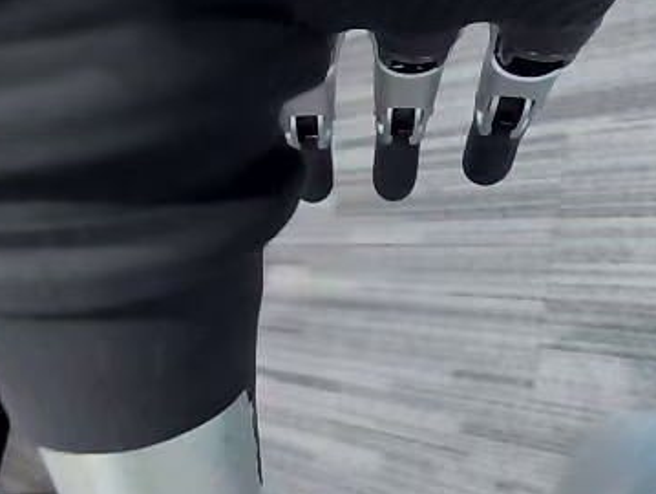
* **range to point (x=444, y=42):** 132 millimeters
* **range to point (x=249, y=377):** 77 millimeters
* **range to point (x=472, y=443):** 581 millimeters
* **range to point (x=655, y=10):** 628 millimeters
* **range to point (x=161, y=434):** 66 millimeters
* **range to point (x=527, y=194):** 641 millimeters
